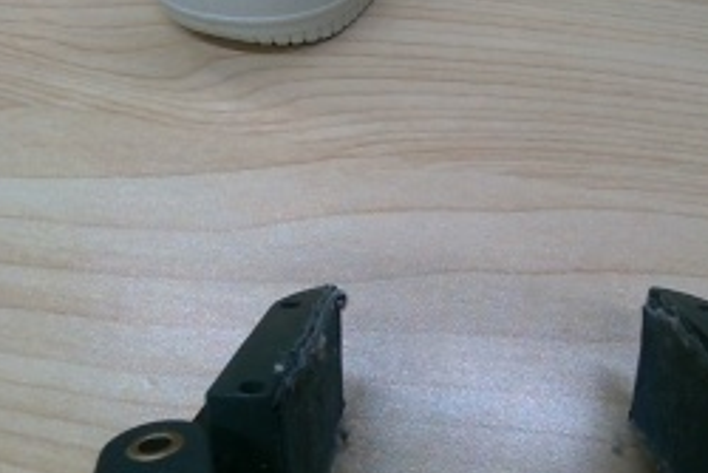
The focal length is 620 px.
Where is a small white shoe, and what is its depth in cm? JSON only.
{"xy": [256, 9], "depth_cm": 14.7}
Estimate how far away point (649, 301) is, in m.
0.093
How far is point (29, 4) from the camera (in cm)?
16.5
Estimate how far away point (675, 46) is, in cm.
15.9
